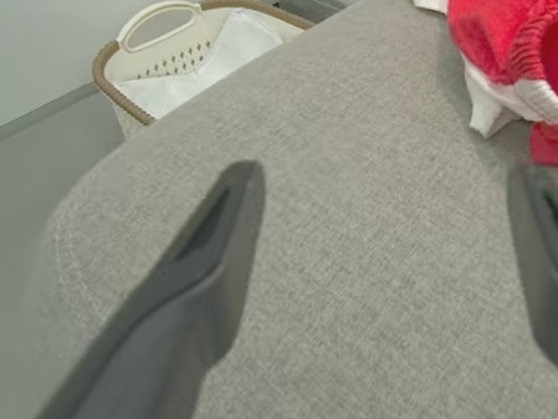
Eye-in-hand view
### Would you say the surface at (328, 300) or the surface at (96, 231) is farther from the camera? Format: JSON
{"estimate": "surface at (96, 231)"}

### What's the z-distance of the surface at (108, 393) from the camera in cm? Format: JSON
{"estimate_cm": 7.0}

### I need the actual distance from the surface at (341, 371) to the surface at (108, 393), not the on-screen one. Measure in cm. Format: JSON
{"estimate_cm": 13.9}

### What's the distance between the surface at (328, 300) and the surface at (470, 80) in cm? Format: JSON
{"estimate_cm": 11.5}

